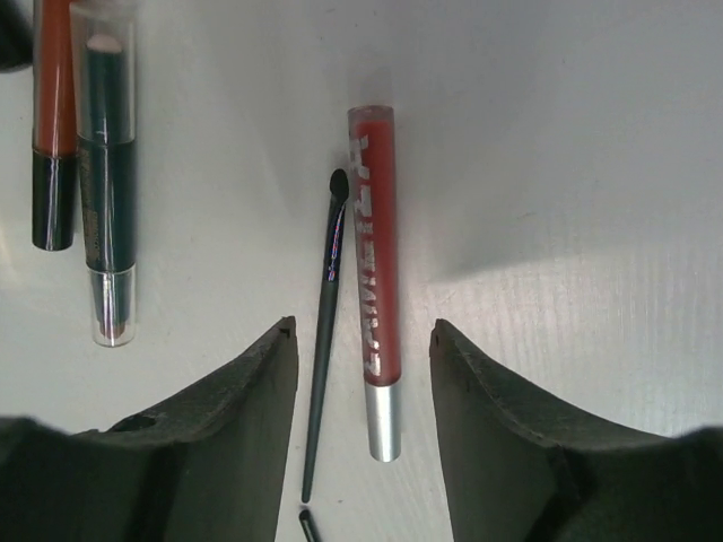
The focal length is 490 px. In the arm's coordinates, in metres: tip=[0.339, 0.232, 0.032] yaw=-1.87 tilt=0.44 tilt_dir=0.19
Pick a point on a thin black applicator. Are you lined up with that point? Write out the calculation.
Thin black applicator: pixel (327, 305)
Spot straight below the gripper: (371, 306)
Error right in the picture ≈ -0.017 m
Error up in the picture ≈ -0.006 m
Picture right, in the arm's axes = (cos(yaw), sin(yaw)) = (cos(-1.87), sin(-1.87)) = (-0.295, -0.956)
Picture up, in the arm's axes = (-sin(yaw), cos(yaw)) = (0.956, -0.295)
Move = error right × picture right + error up × picture up = -0.017 × (-0.295, -0.956) + (-0.006) × (0.956, -0.295) = (-0.001, 0.018) m
Target = tip + move = (0.339, 0.232) + (-0.001, 0.018) = (0.338, 0.250) m
Length of the move = √((-0.001)² + 0.018²) = 0.018 m
Lined up (within 0.02 m)? 0.018 < 0.02, so yes
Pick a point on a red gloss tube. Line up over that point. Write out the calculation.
Red gloss tube: pixel (375, 260)
Spot straight below the gripper: (371, 306)
Error right in the picture ≈ 0.002 m
Error up in the picture ≈ 0.017 m
Picture right, in the arm's axes = (cos(yaw), sin(yaw)) = (cos(-1.87), sin(-1.87)) = (-0.295, -0.956)
Picture up, in the arm's axes = (-sin(yaw), cos(yaw)) = (0.956, -0.295)
Move = error right × picture right + error up × picture up = 0.002 × (-0.295, -0.956) + 0.017 × (0.956, -0.295) = (0.016, -0.007) m
Target = tip + move = (0.339, 0.232) + (0.016, -0.007) = (0.355, 0.225) m
Length of the move = √(0.016² + (-0.007)²) = 0.017 m
Already lined up (within 0.02 m)? 0.017 < 0.02, so yes
